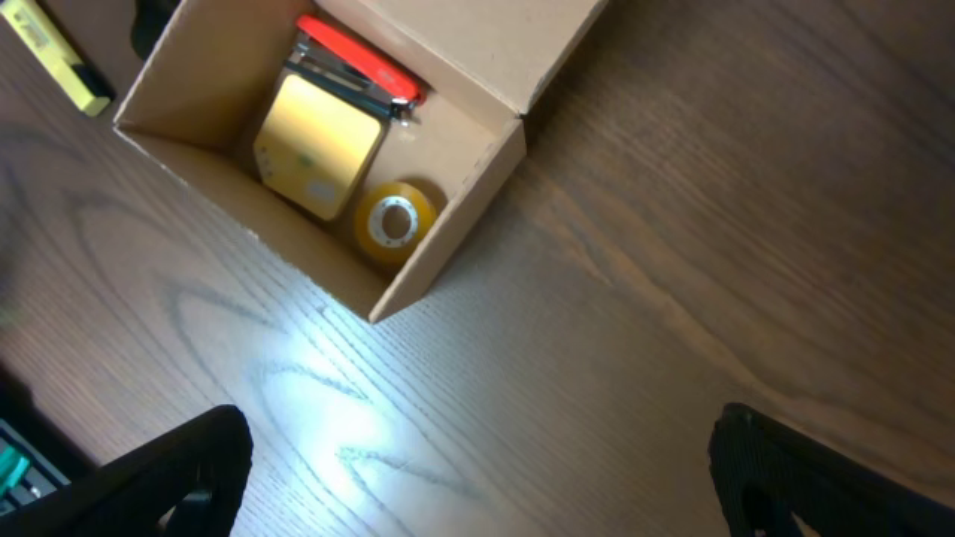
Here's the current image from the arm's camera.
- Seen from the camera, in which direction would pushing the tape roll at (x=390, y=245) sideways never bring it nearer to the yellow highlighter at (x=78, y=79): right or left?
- Right
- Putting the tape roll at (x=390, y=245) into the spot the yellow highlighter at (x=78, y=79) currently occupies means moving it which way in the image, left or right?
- Left
